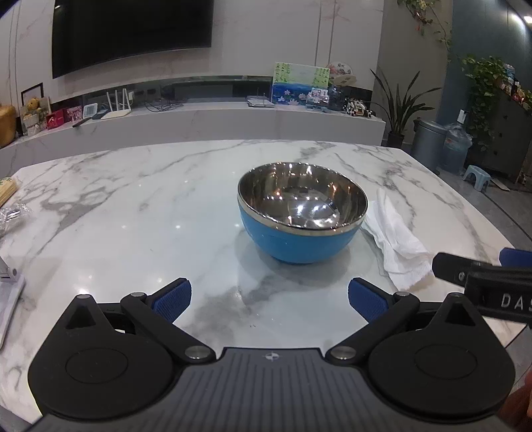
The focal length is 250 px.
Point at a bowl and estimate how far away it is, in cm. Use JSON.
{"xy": [301, 216], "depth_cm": 26.4}
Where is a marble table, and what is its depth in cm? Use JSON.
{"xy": [133, 206], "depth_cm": 31.8}
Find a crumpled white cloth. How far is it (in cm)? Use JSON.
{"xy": [396, 239], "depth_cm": 27.8}
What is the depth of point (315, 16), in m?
1.226
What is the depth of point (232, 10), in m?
1.135
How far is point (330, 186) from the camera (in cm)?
27.4
